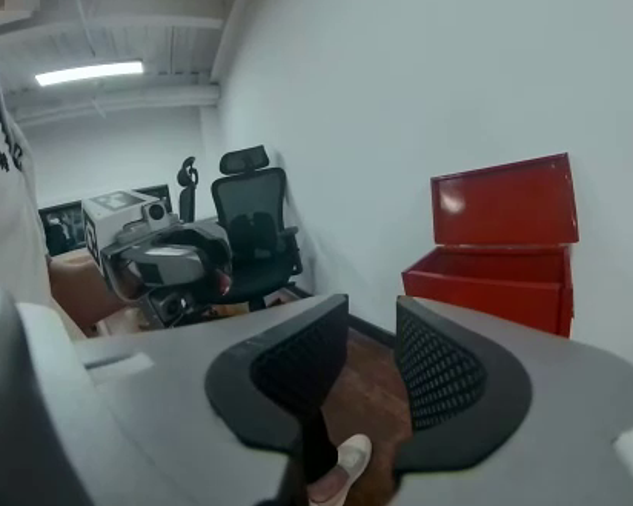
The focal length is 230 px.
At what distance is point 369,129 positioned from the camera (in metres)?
0.809

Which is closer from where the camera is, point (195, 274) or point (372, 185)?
point (195, 274)

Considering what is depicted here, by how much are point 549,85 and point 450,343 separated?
64.5cm

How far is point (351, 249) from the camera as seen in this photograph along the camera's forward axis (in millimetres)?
1135

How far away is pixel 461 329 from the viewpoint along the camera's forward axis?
0.076 metres

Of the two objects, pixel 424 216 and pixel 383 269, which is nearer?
pixel 424 216

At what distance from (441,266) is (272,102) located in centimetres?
163.0

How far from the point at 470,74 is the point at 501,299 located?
1.937 feet

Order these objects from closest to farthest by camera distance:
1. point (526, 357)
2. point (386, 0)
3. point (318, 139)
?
1. point (526, 357)
2. point (386, 0)
3. point (318, 139)

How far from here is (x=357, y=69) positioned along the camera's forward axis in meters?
0.763

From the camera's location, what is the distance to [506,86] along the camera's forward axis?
34.9 centimetres

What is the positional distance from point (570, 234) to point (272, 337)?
617 mm

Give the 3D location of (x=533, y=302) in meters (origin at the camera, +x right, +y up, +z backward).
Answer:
(0.381, -0.116, -0.315)

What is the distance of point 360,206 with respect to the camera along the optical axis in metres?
0.986

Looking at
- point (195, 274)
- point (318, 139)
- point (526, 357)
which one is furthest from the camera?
point (318, 139)

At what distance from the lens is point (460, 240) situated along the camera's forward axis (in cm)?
57.3

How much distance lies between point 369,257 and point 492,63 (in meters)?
0.869

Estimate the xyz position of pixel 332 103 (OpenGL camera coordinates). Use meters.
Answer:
(0.048, 0.699, -0.958)

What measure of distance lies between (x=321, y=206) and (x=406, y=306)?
3.917ft

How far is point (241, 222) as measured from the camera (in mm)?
1748

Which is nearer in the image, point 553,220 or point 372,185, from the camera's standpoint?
point 553,220

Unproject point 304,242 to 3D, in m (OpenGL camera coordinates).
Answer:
(-0.077, 0.069, -1.562)

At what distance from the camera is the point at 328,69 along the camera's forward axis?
3.021ft
